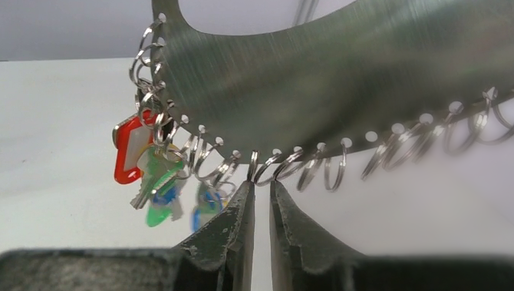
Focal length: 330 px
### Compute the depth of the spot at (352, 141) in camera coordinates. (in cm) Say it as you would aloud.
thirteen centimetres

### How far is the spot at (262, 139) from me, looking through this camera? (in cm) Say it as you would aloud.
fourteen centimetres

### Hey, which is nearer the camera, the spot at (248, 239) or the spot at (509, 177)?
the spot at (248, 239)

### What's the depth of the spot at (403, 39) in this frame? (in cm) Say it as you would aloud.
eleven centimetres

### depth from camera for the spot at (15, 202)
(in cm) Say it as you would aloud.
thirty-five centimetres

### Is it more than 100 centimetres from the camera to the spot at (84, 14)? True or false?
false

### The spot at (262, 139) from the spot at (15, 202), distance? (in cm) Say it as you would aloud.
thirty-four centimetres

